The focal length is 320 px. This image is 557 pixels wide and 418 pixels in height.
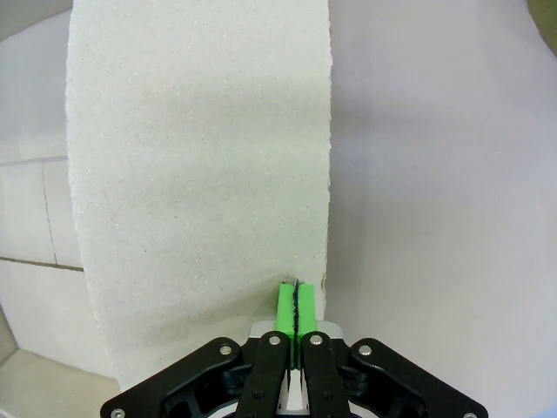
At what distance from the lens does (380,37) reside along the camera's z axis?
17.1 centimetres

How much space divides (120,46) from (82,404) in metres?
0.297

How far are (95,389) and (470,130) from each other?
15.32 inches

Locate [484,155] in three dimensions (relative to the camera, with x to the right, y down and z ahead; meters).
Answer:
(0.143, -0.042, 0.184)

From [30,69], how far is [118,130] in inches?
7.79

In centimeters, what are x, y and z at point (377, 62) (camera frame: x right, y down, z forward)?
(6.2, -9.7, 17.6)

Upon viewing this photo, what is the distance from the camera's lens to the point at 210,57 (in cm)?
10.6

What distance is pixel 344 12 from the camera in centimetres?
16.9

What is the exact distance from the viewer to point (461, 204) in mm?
194

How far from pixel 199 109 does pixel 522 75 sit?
22.8 centimetres

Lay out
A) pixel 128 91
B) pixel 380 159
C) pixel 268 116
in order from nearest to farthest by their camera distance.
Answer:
pixel 128 91
pixel 268 116
pixel 380 159

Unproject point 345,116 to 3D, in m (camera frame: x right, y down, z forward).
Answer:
(0.041, -0.062, 0.186)

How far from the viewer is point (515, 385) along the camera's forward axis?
232mm

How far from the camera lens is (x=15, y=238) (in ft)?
0.735

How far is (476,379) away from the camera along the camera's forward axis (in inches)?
9.05

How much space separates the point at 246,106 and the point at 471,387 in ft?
1.022

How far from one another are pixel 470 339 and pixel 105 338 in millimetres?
265

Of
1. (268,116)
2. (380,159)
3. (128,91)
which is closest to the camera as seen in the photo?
(128,91)

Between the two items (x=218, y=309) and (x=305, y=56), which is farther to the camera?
(x=218, y=309)

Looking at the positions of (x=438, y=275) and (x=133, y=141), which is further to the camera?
(x=438, y=275)

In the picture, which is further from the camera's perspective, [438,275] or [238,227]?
[438,275]

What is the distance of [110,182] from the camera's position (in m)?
0.105

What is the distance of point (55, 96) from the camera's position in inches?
7.49
